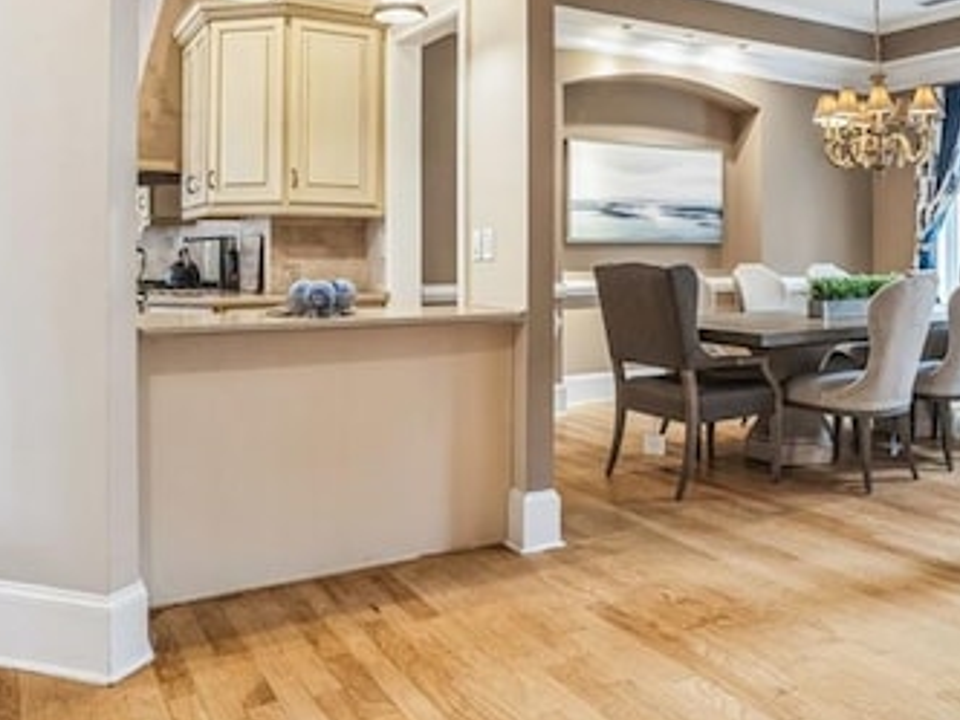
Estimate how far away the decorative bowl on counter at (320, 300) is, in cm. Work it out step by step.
Edges: (286, 298), (356, 298)
Real size ≈ 25.5 cm
Apparent size = 356 - 286 = 70 px
Focal length ≈ 930 px
Distance from the camera = focal length * real size / apparent size = 930 * 25.5 / 70 = 338.8 cm
